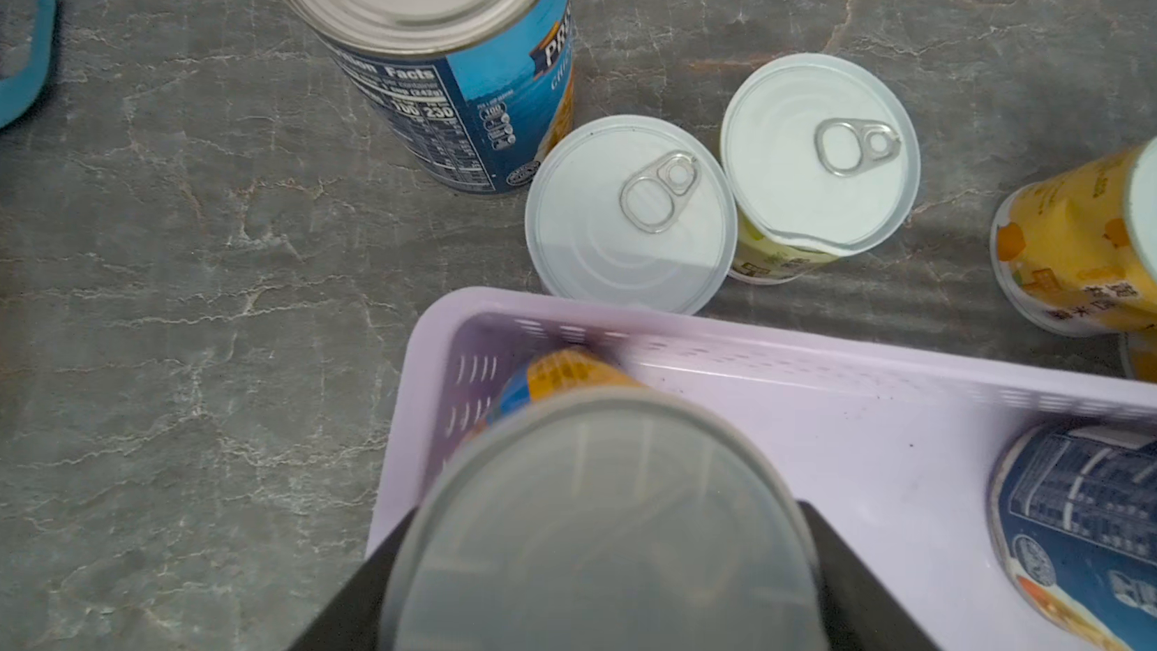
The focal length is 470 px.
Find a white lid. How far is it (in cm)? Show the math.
Pixel: (600, 258)
Edge pixels: (528, 196), (736, 225)
Size in pixels = √((736 - 528)² + (225 - 196)²) = 210 px
Real size ≈ 7.5 cm
Depth = focal length × real size / size in pixels = 470 × 7.5 / 210 = 16.8 cm
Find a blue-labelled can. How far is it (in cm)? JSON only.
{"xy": [1125, 514], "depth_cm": 15.9}
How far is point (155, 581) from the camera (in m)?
0.193
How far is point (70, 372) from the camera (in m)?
0.206
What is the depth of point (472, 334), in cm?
14.2
